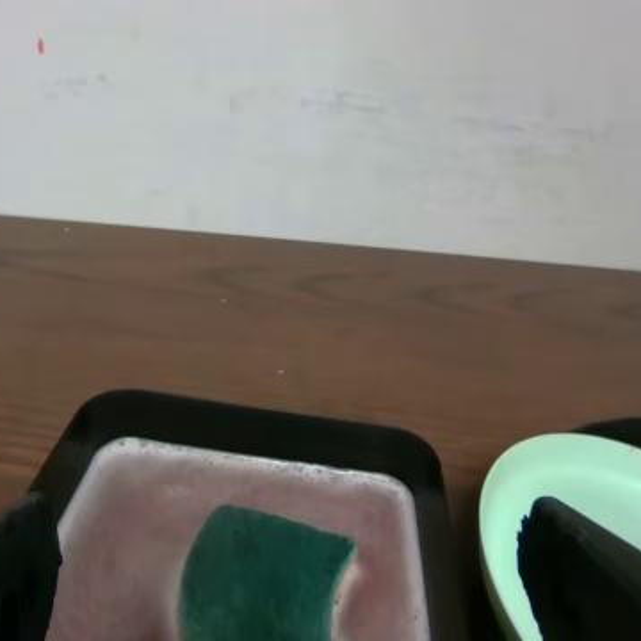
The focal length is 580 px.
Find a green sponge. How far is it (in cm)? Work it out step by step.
Position in the image: (264, 567)
Endpoints: (186, 567), (331, 603)
Span in pixels = √((331 − 186)² + (603 − 567)²) = 149 px
Real span ≈ 6.1 cm
Depth = focal length × real span / span in pixels = 580 × 6.1 / 149 = 23.7 cm
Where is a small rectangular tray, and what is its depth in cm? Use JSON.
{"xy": [146, 415], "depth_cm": 31.3}
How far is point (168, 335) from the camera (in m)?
0.435
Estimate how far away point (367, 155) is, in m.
0.563
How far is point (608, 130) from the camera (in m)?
0.564
